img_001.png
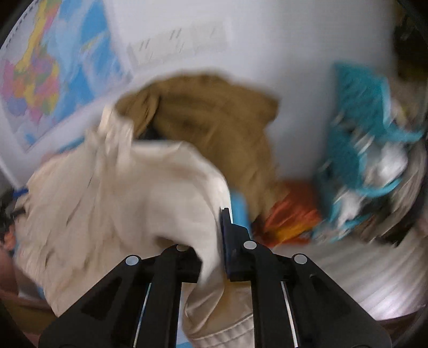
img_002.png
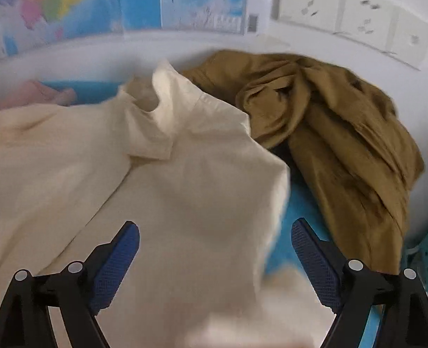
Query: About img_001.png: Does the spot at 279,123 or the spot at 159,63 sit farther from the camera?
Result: the spot at 279,123
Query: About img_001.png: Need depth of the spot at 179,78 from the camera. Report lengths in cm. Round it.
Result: ~38 cm
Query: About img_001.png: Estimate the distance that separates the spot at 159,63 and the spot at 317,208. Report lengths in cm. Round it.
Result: ~78 cm
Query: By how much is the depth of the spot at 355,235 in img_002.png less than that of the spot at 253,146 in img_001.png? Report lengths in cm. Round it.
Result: 14 cm
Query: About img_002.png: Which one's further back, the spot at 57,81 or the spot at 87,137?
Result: the spot at 57,81
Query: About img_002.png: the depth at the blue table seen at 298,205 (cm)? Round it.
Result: ~26 cm
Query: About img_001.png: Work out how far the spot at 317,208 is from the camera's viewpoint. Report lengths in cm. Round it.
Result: ~60 cm
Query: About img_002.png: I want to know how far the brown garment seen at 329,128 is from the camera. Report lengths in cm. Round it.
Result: ~23 cm
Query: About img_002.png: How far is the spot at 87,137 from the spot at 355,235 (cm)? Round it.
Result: ~35 cm
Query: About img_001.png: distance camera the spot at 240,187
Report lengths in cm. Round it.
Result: ~27 cm
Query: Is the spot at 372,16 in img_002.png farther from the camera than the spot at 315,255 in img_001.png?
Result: no
